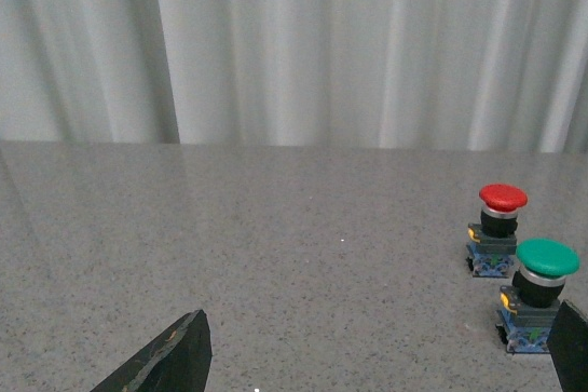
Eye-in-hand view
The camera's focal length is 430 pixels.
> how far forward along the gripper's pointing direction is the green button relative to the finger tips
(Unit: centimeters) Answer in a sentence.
The approach-axis offset between the TCP and the green button is 14.8 cm.
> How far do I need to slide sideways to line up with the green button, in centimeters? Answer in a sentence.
Relative to the jaws, the side-to-side position of the green button is 12.7 cm right.
